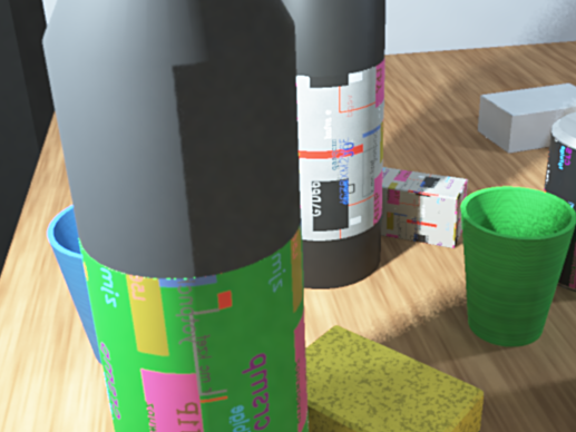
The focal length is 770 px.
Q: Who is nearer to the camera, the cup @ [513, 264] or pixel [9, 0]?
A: cup @ [513, 264]
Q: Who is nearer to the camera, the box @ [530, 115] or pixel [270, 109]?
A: pixel [270, 109]
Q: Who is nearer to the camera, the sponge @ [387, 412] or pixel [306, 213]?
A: sponge @ [387, 412]
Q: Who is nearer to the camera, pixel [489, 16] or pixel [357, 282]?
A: pixel [357, 282]
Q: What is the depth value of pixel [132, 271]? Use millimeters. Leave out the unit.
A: 277
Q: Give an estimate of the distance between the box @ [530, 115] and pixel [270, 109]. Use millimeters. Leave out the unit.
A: 522
